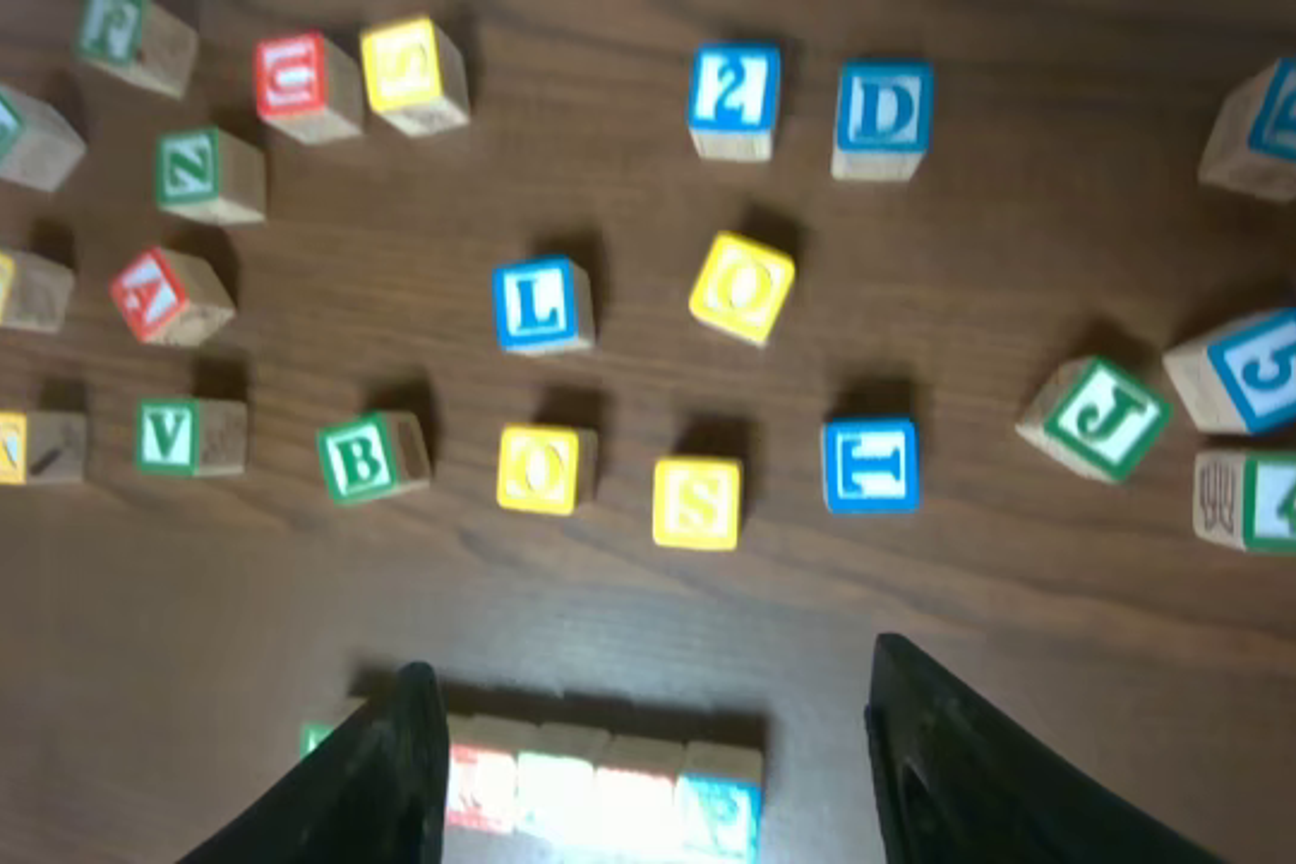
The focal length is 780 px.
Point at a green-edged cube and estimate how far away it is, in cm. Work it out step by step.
Pixel: (1098, 418)
Opposite edges: (1063, 463), (1127, 375)
Span in pixels = √((1127 − 1063)² + (463 − 375)²) = 109 px
Physical span ≈ 3.4 cm
Distance = focal length × physical span ÷ span in pixels = 780 × 3.4 ÷ 109 = 24.3 cm
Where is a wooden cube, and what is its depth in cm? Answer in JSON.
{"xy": [20, 140], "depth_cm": 33.4}
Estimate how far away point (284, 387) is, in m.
0.342
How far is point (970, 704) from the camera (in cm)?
7.4
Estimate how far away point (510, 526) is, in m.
0.322
